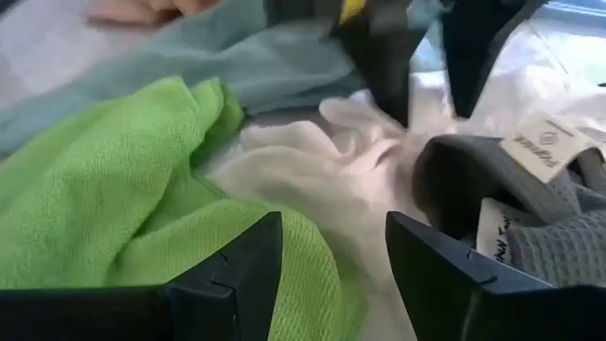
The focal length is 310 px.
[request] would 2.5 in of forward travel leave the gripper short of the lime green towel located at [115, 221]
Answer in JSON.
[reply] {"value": false}
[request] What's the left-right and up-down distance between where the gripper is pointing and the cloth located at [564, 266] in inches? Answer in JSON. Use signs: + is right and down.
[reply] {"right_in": 3.2, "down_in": 0.6}
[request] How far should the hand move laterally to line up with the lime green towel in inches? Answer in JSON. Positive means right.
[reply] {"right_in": -4.0}
